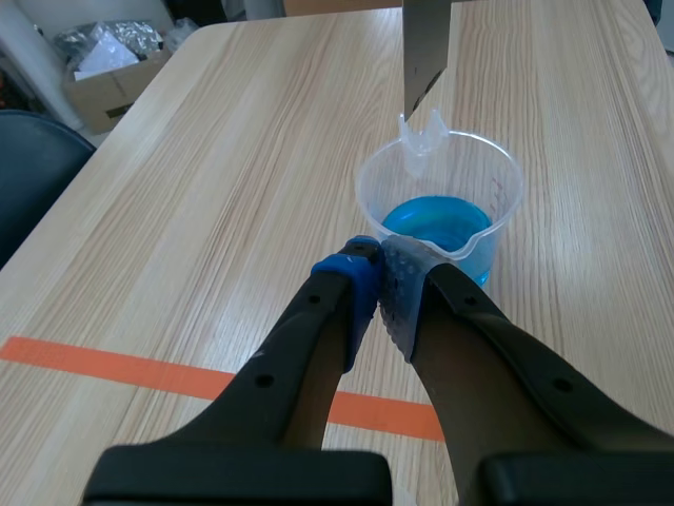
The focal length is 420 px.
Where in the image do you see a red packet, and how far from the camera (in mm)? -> red packet not visible
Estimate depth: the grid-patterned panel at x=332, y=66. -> not in frame
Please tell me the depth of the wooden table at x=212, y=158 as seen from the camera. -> 435 mm
